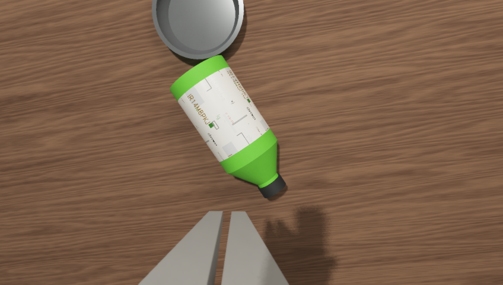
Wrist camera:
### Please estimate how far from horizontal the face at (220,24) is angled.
0 degrees

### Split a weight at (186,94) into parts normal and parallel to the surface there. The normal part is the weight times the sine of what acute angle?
65 degrees

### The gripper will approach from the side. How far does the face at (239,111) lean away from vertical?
53 degrees

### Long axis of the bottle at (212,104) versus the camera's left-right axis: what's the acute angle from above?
56 degrees

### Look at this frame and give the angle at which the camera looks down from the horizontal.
79 degrees

